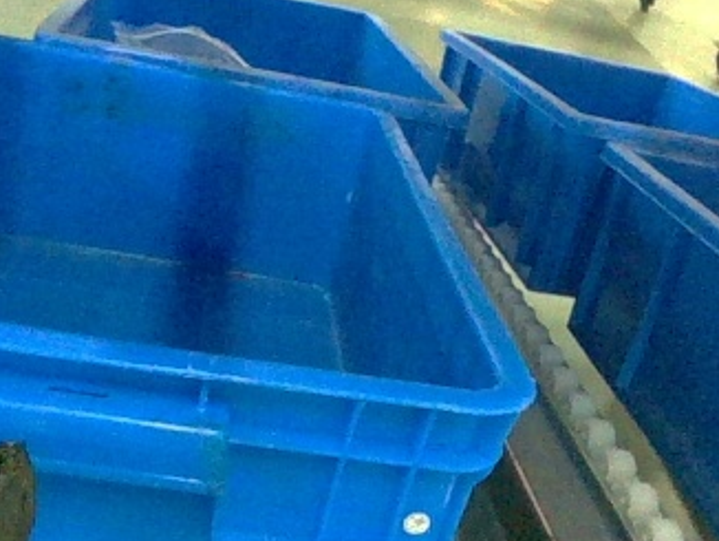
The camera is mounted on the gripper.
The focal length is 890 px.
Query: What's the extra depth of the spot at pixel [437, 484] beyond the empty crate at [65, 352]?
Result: 4.4 cm
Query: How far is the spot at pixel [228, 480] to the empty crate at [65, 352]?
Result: 7.4 cm
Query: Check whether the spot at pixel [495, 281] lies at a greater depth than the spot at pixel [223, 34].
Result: no
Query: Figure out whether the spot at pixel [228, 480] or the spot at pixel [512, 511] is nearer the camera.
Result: the spot at pixel [228, 480]
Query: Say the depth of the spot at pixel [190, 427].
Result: 28.6 cm
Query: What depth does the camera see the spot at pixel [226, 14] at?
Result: 105.7 cm
